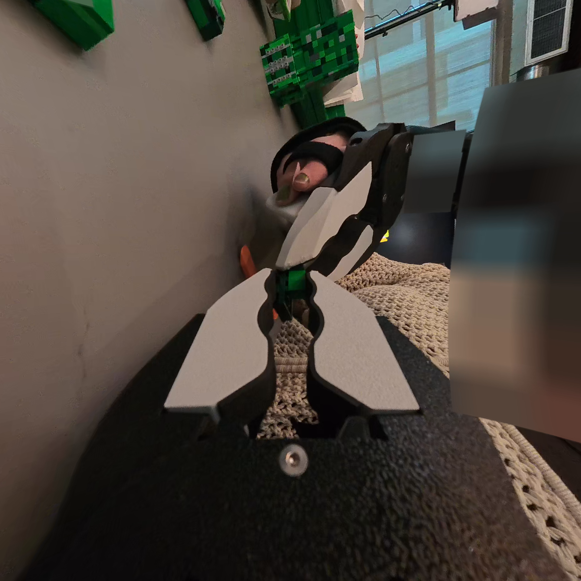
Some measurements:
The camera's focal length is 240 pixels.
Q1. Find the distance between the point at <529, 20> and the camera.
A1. 227.8 cm

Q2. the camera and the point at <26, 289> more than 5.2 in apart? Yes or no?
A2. no

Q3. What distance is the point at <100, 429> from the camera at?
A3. 5.8 cm

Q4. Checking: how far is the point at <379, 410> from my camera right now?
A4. 6.3 cm

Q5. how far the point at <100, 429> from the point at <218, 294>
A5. 11.0 cm

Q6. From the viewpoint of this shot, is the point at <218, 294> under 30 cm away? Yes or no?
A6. yes

